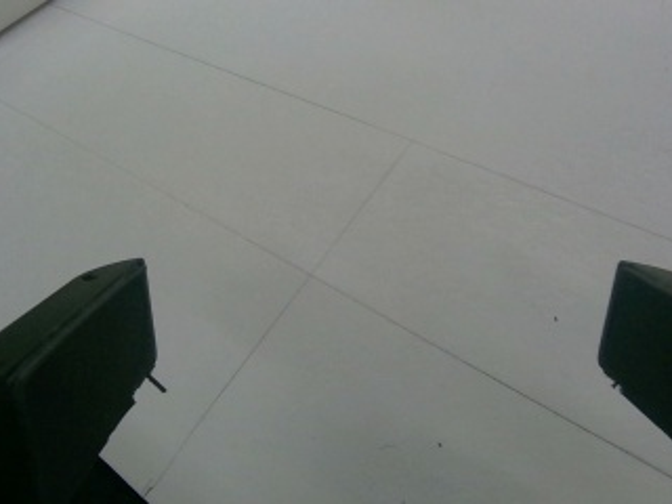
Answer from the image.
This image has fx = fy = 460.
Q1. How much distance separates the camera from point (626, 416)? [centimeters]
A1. 16.4 cm.

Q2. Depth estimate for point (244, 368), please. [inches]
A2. 7.6 in.

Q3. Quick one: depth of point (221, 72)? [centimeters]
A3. 29.4 cm.

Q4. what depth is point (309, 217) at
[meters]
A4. 0.227 m.

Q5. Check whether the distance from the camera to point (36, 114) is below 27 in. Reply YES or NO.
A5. YES.

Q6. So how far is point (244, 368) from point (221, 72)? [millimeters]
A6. 198 mm.

